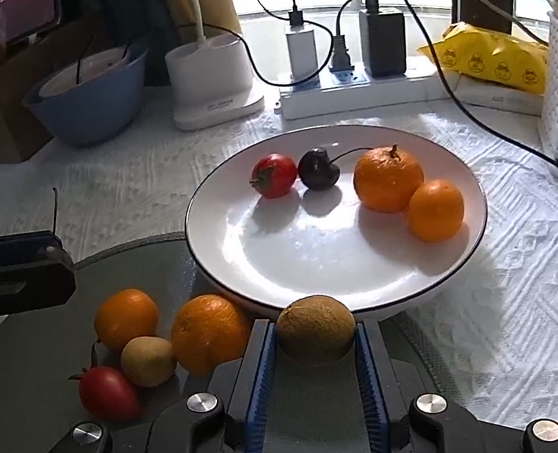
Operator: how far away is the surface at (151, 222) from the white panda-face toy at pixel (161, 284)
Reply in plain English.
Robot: This photo doesn't show any white panda-face toy.
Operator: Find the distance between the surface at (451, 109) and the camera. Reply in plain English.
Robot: Looks like 0.337 m.
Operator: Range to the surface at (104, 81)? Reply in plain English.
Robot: The camera is 0.351 m from the surface at (104, 81).
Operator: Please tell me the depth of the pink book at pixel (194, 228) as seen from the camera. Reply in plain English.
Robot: I don't see the pink book anywhere in the frame.
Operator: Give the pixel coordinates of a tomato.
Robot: (274, 175)
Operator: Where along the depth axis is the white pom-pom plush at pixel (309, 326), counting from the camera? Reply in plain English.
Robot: This image doesn't seem to have a white pom-pom plush in it.
